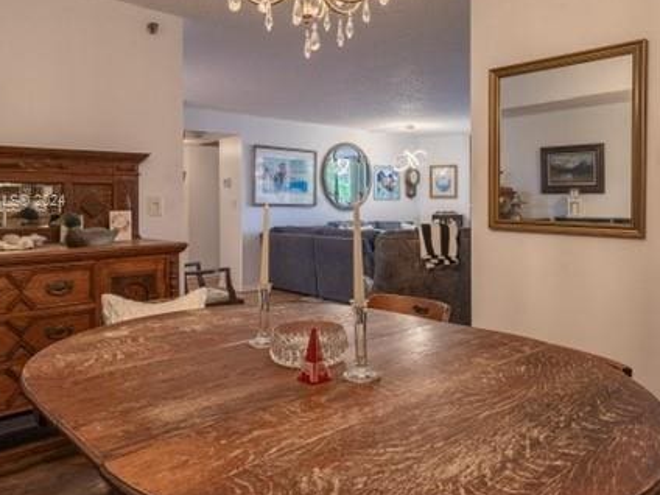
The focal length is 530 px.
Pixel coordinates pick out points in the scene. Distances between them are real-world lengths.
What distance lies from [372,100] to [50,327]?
4.67 metres

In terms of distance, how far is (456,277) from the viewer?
14.9 feet

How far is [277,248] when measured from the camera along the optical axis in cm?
694

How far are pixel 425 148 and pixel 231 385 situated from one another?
9191 mm

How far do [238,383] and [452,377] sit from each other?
0.50 m

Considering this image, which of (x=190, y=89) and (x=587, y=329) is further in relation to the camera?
(x=190, y=89)

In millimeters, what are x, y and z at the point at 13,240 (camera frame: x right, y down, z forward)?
(-1554, -42, 2685)

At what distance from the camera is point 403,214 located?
998cm

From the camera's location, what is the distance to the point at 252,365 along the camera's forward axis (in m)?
1.40

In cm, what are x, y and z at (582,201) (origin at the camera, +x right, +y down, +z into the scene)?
(120, -22, 248)

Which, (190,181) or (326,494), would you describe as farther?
(190,181)

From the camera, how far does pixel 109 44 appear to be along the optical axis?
10.4 ft

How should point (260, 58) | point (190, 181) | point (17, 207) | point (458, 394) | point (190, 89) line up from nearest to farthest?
point (458, 394)
point (17, 207)
point (260, 58)
point (190, 89)
point (190, 181)

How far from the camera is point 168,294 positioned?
2916 millimetres

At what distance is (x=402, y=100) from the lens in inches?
247

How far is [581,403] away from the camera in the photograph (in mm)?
1114

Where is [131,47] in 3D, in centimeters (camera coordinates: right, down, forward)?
(-123, -125, 326)

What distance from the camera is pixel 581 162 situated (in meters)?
2.46

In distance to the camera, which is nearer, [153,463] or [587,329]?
[153,463]

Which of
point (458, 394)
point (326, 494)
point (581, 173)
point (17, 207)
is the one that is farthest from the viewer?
point (17, 207)

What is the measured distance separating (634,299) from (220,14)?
2.88m

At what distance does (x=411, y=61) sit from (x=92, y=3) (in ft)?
8.40

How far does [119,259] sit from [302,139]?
18.5 feet
